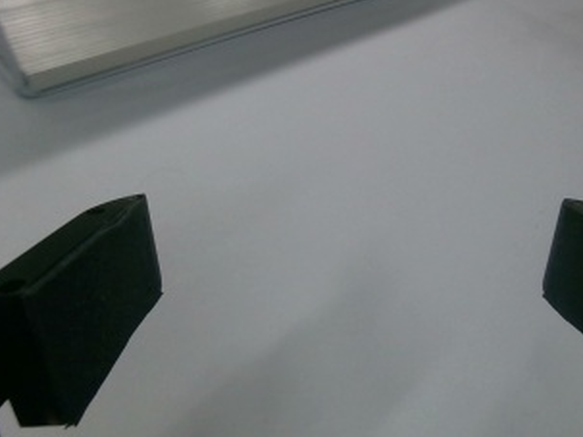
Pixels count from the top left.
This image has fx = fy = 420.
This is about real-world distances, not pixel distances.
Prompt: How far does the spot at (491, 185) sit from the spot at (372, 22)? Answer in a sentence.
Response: Measured point to point, the spot at (372, 22) and the spot at (491, 185) are 176 mm apart.

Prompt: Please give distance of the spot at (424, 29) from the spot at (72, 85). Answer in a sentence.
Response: The straight-line distance between the spot at (424, 29) and the spot at (72, 85) is 254 mm.

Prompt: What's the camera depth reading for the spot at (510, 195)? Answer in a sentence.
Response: The estimated depth of the spot at (510, 195) from the camera is 218 mm.

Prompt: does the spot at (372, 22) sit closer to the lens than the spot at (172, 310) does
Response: no

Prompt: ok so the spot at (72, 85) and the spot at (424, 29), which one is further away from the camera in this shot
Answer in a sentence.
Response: Between the spot at (72, 85) and the spot at (424, 29), the one lying at greater depth is the spot at (424, 29).

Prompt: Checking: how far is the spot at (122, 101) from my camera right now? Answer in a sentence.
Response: Seen from the camera, the spot at (122, 101) lies at a depth of 234 mm.

